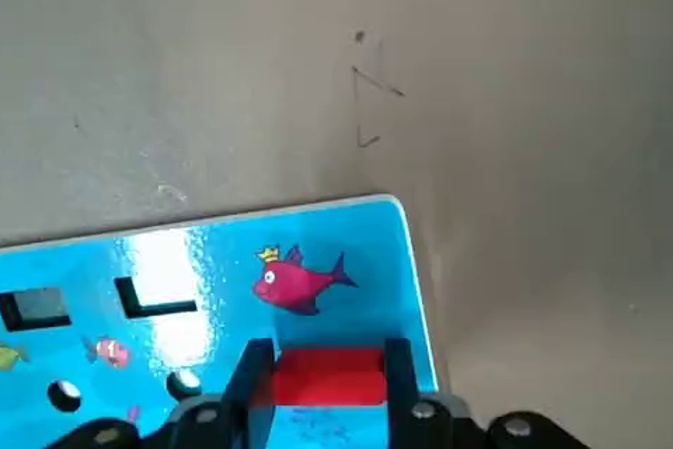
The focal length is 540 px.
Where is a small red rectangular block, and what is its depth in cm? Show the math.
Location: (311, 376)
Opposite edges: (329, 348), (329, 404)
Span in the image = 404 - 348 = 56 px
Actual span ≈ 1.5 cm
Depth = focal length · actual span / span in the image = 540 · 1.5 / 56 = 14.5 cm
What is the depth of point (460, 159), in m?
0.149
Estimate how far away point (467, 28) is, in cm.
14.1
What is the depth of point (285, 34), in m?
0.147
